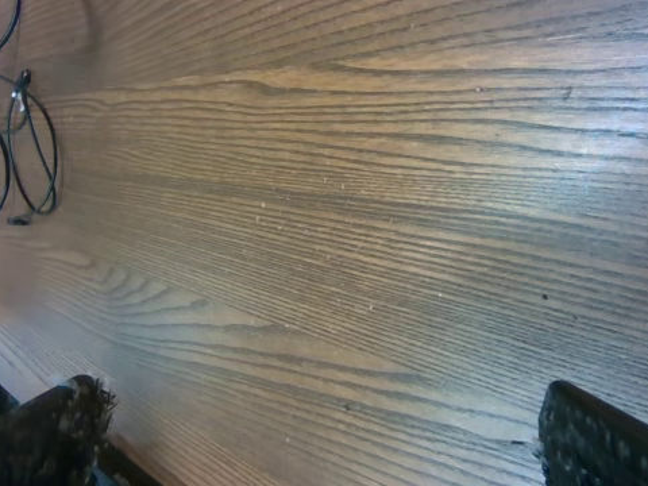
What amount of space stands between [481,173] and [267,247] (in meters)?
0.15

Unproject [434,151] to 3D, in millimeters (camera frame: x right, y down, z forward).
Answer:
(54, -44, 212)

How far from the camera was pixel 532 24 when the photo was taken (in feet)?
0.59

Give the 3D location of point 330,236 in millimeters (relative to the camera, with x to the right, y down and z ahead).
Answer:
(4, -4, 257)

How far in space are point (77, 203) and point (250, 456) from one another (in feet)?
1.00

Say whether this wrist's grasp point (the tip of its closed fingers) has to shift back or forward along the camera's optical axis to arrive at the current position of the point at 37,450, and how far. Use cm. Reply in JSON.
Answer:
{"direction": "back", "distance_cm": 2.0}

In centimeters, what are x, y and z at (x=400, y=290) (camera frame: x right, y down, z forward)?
(4.1, 2.6, 23.4)

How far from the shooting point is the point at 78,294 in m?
0.47

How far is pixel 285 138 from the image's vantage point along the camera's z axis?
0.27 m

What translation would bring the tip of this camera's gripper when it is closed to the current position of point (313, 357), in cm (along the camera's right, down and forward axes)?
(-0.7, 3.8, 18.4)

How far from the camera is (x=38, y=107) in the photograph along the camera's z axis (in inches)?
18.70

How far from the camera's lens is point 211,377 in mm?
348

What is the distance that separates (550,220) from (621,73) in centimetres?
6.1

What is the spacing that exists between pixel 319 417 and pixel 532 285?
0.529 feet

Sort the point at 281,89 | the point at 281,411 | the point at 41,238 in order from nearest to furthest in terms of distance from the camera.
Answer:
the point at 281,89
the point at 281,411
the point at 41,238

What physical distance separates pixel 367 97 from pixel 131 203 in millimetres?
249

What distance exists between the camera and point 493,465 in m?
0.21

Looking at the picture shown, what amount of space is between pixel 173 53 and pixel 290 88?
0.399ft

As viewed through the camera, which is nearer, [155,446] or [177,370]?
[177,370]

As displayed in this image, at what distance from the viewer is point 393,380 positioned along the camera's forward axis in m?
0.24

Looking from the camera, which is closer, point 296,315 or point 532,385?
point 532,385

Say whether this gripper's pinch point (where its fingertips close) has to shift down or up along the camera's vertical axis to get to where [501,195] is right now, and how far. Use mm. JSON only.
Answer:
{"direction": "up", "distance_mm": 56}

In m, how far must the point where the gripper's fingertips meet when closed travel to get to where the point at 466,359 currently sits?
0.14

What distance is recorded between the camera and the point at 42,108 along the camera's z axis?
0.47 meters

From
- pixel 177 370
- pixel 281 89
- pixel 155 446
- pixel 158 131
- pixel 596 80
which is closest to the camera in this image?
pixel 596 80

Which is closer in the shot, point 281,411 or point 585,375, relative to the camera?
point 585,375

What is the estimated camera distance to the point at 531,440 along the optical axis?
20.2 cm
